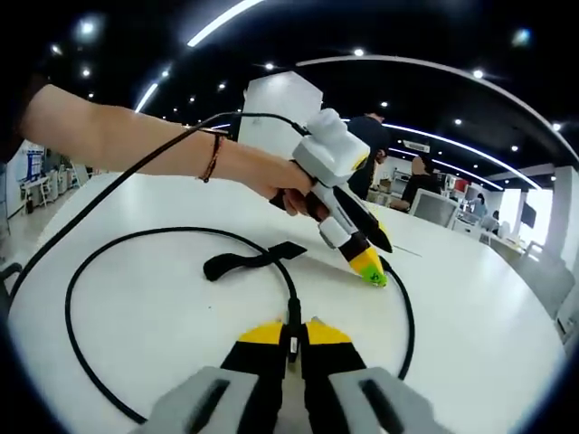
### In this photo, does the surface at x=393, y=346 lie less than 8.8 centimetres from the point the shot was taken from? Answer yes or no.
No.

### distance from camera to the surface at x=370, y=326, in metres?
0.133 metres.

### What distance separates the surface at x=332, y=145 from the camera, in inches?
7.1 inches.

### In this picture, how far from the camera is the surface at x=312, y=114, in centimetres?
289.8 centimetres.

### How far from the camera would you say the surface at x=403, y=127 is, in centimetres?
361.2 centimetres.

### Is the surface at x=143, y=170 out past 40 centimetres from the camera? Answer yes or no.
No.

